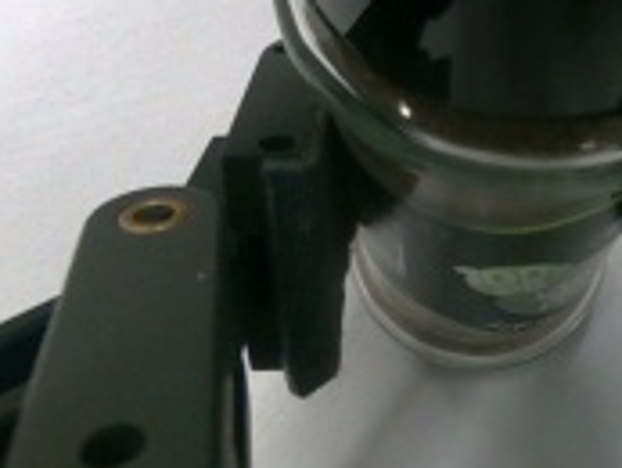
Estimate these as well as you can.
Operator: At what distance from the camera does the point at (361,433) appear? Report lengths in cm. A rough figure will do. Spell it out.
Robot: Twelve centimetres
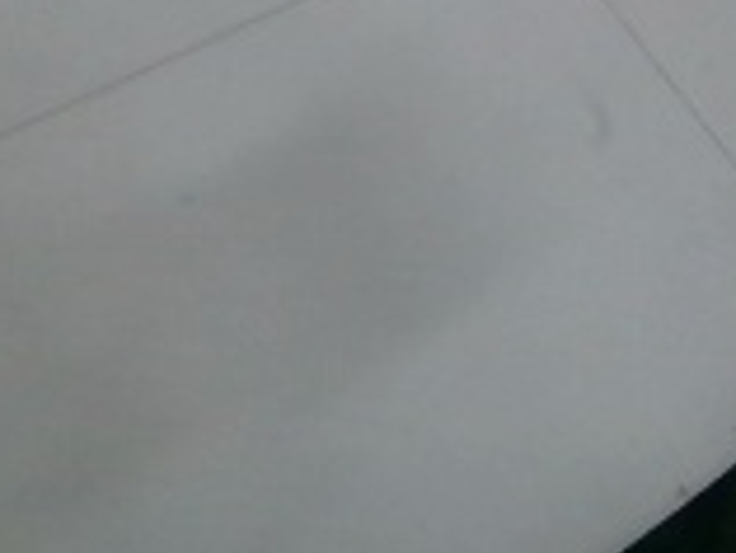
Operator: At what distance from the camera does the point at (297,442) appear? Report lengths in cm. A rough figure will do. Spell it out.
Robot: Sixteen centimetres
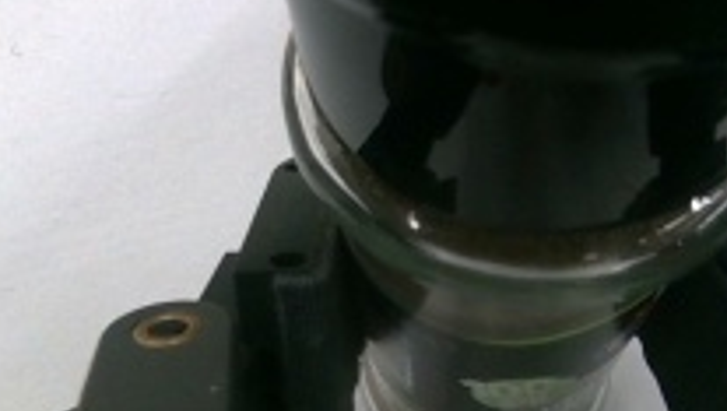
Operator: At what distance from the camera does the point at (107,121) appear? Report lengths in cm. A rough figure will do. Spell it out.
Robot: Seventeen centimetres
